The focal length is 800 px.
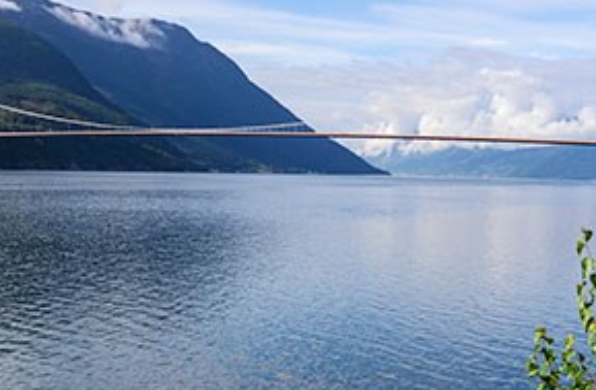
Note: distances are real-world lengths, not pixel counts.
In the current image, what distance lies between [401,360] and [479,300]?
48.8 feet

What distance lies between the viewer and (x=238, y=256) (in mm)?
62697

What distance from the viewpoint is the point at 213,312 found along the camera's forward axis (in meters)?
41.9

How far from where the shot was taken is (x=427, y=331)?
37561 mm

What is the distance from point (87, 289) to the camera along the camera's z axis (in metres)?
46.9

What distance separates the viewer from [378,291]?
48.2 meters

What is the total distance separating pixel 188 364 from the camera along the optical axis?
31767 millimetres

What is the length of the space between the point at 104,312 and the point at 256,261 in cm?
2093

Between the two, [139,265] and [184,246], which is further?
[184,246]

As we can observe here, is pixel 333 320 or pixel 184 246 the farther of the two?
pixel 184 246

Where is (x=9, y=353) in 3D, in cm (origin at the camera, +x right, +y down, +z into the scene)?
(-1135, 630, 3267)

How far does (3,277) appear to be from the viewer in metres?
49.8

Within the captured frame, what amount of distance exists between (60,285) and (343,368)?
22.9m

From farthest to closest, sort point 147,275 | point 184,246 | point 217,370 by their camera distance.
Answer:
point 184,246 > point 147,275 > point 217,370

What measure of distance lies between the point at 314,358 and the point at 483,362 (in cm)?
685

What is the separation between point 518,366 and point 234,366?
36.6 feet

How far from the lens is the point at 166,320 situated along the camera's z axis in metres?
39.7

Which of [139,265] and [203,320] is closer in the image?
[203,320]

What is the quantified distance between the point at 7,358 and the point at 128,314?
9179 mm

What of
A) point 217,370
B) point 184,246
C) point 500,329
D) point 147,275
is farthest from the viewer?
point 184,246

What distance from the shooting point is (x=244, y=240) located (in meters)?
74.1

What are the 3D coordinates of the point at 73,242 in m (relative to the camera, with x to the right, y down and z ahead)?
(-18.33, 3.93, 67.51)

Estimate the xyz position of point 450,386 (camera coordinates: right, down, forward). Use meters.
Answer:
(5.46, 6.86, 28.19)
